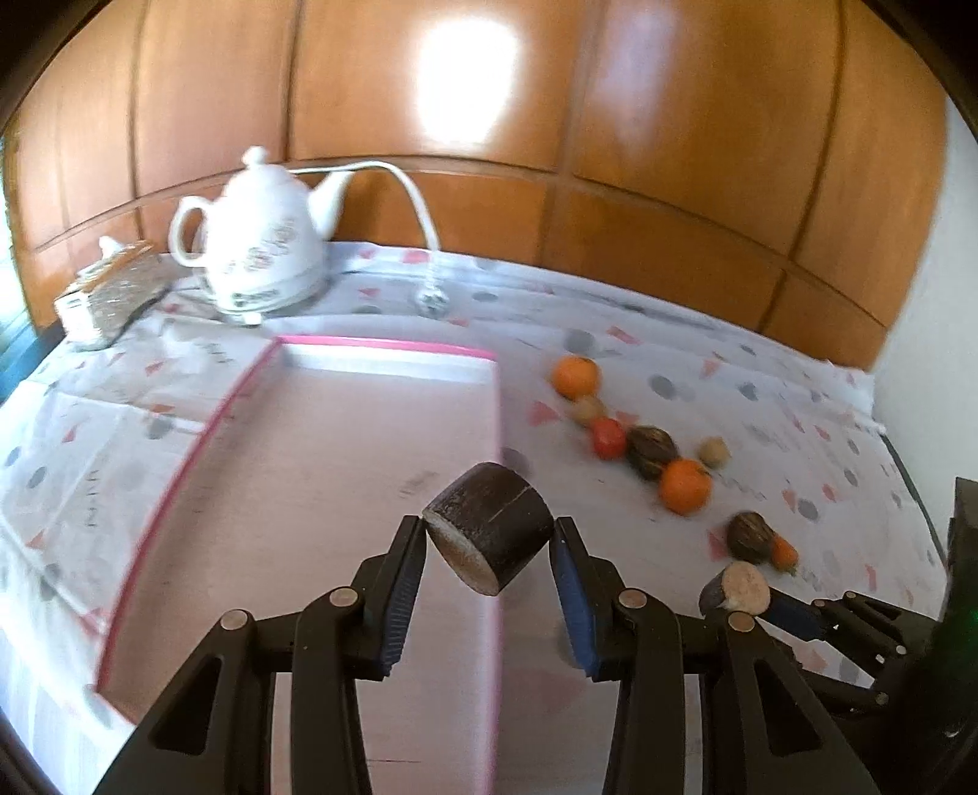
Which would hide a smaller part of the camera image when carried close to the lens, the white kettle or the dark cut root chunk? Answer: The dark cut root chunk
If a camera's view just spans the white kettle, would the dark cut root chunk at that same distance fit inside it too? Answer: Yes
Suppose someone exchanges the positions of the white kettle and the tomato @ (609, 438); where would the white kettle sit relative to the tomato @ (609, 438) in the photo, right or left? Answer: Right
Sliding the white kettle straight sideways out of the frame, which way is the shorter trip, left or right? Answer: Left
